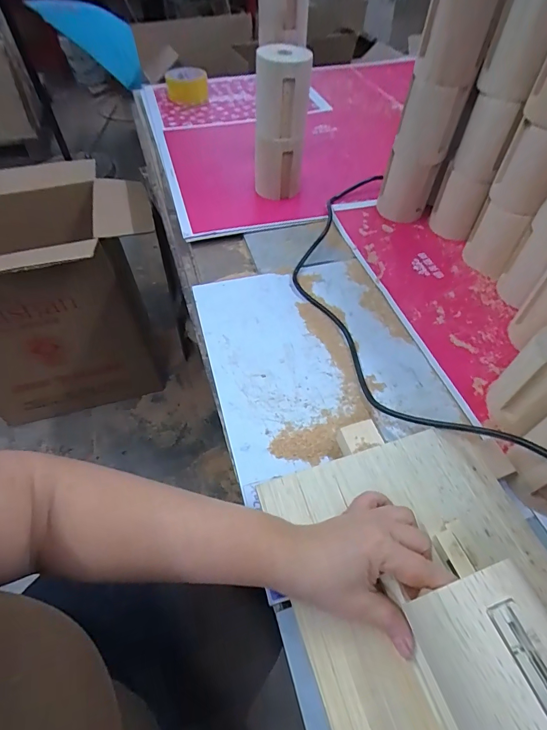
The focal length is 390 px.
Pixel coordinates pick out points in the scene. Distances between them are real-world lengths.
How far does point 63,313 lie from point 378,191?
0.743m

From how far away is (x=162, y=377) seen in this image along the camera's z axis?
125.5 cm

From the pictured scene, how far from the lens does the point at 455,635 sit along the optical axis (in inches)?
8.70

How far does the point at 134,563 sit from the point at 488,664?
0.218 metres

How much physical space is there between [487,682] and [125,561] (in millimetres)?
224

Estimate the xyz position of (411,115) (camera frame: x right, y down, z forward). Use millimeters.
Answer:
(198, -360, 559)

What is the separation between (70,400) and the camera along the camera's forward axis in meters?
1.161

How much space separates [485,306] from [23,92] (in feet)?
7.556

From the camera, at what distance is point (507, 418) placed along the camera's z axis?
41.6cm

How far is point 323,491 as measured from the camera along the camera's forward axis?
1.136 feet

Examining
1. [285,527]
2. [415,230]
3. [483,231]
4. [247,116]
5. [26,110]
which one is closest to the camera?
[285,527]

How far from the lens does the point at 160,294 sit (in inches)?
56.22

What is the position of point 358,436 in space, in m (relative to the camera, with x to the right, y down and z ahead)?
(0.085, 0.071, 0.384)

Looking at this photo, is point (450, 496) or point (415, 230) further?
point (415, 230)

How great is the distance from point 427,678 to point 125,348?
96.5 cm

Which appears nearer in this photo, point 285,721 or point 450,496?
point 450,496

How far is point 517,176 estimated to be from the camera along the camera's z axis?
1.625 ft

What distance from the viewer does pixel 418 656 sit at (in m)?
0.268

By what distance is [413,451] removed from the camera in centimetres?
37.1

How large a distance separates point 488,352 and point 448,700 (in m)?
0.386

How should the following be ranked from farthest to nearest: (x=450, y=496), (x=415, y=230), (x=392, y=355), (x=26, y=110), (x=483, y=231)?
1. (x=26, y=110)
2. (x=415, y=230)
3. (x=483, y=231)
4. (x=392, y=355)
5. (x=450, y=496)

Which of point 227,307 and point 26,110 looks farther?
point 26,110

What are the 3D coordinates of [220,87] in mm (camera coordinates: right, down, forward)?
(-159, -823, 1154)
